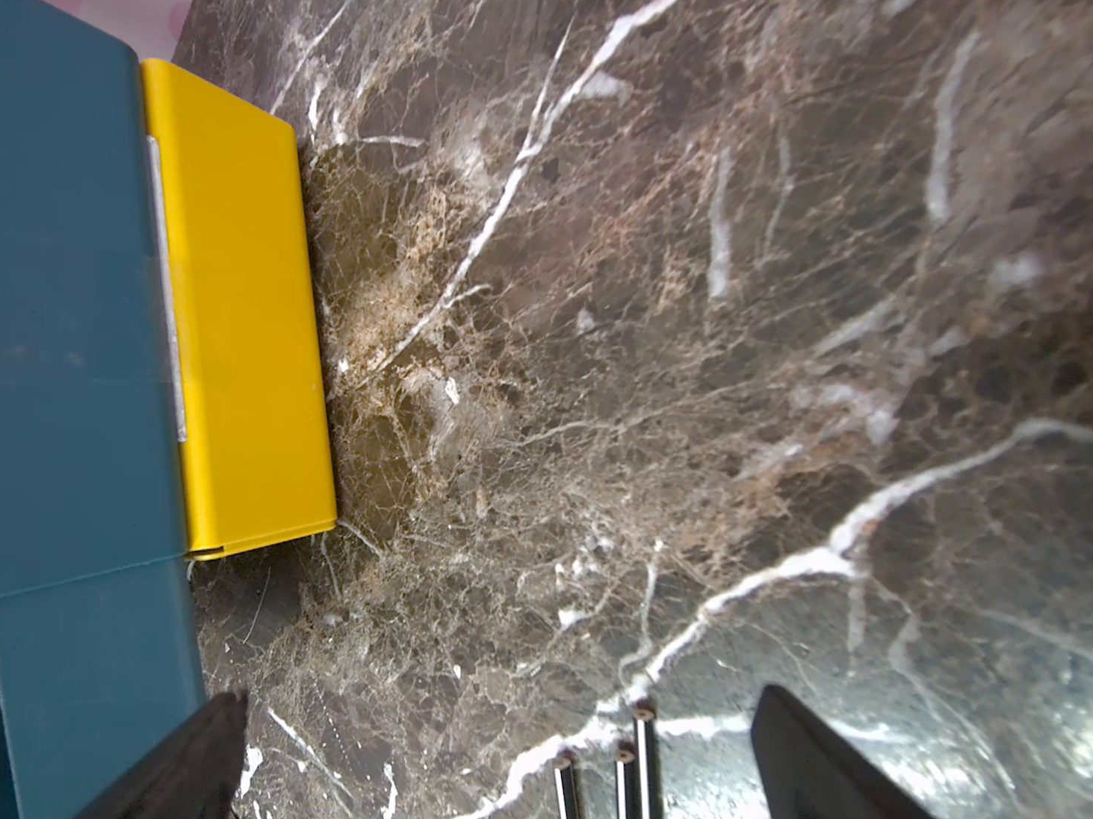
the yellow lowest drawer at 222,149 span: 8.0 inches.
